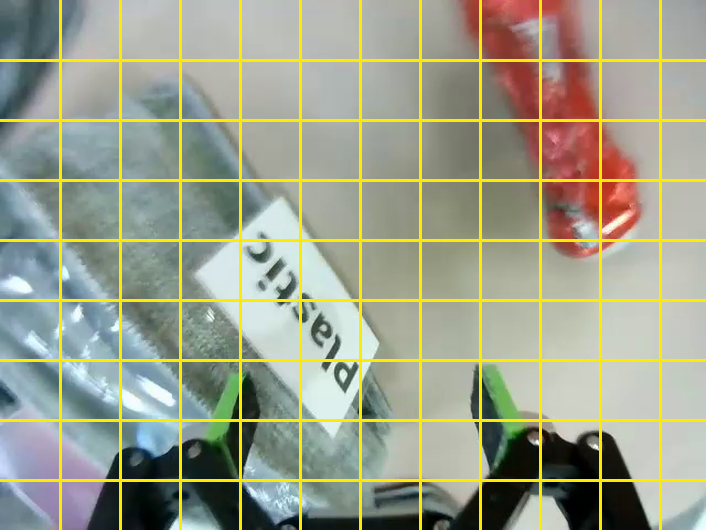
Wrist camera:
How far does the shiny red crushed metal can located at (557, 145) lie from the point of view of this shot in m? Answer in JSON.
{"value_m": 0.14}
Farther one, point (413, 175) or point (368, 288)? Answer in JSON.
{"value": "point (368, 288)"}
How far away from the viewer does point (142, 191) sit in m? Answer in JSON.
{"value_m": 0.14}
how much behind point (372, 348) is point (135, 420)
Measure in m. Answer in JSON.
{"value_m": 0.05}
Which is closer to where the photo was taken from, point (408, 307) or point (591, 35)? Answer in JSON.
{"value": "point (591, 35)"}
